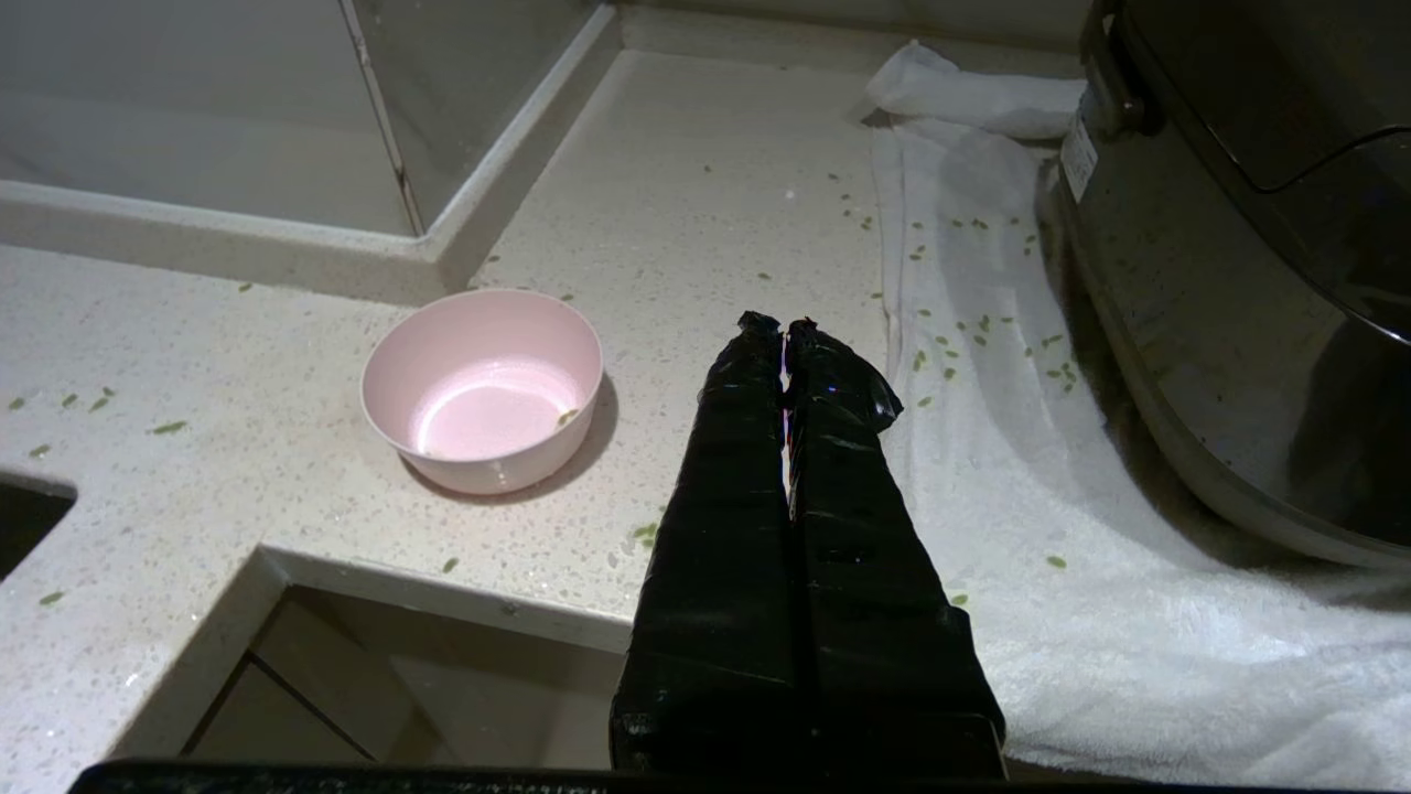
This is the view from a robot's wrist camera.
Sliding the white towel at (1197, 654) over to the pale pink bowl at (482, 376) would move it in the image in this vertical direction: up.
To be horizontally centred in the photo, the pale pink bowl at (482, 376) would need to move right.
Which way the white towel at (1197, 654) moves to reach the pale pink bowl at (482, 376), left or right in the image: left.
